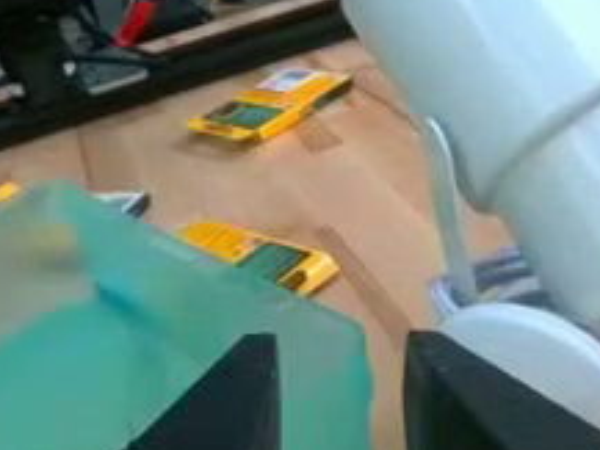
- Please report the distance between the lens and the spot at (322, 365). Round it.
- 29 centimeters.
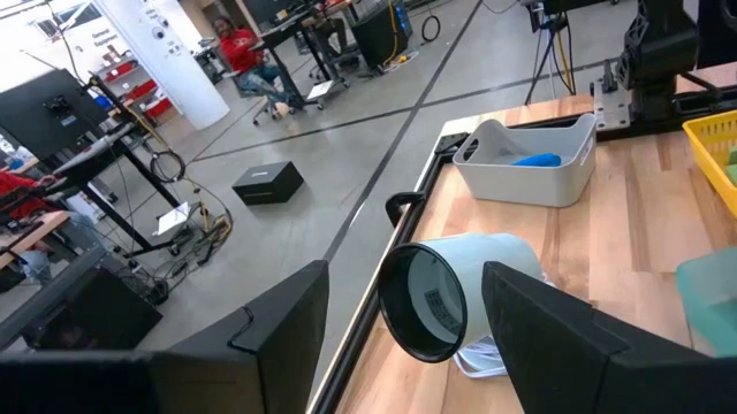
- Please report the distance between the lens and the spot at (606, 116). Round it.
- 63 centimeters.
